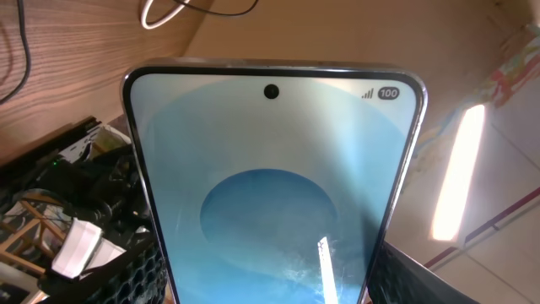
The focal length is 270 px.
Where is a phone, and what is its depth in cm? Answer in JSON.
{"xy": [274, 140], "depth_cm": 7.1}
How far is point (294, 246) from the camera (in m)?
0.09
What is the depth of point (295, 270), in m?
0.09
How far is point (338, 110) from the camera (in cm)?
6.7
